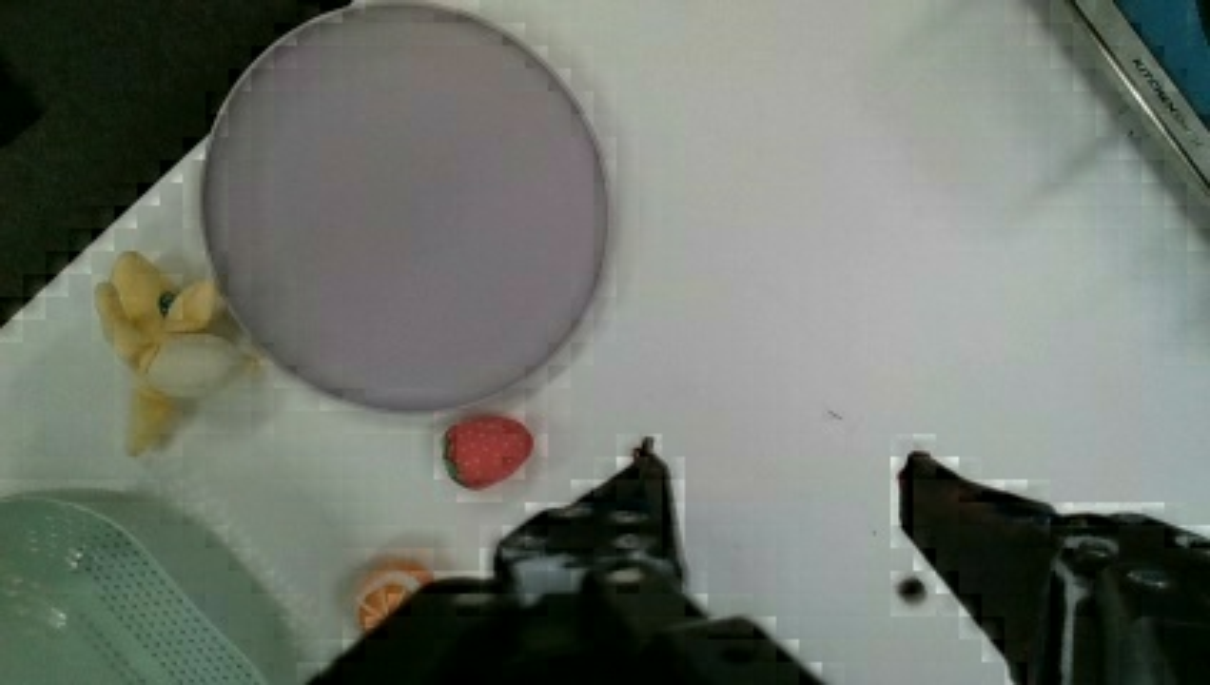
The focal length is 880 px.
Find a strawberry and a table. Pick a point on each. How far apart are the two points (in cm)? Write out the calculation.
Strawberry: at (486, 452), depth ~ 48.8 cm
Table: at (857, 258), depth ~ 51.1 cm
Offset across the image ~ 23.9 cm
Depth offset = 51.1 - 48.8 = 2.3 cm
Total distance = sqrt(offset across the image**2 + depth offset**2) = sqrt(23.9**2 + 2.3**2) = 24.0 cm
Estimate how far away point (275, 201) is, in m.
0.490
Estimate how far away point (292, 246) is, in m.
0.495
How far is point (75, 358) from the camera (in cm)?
50.6
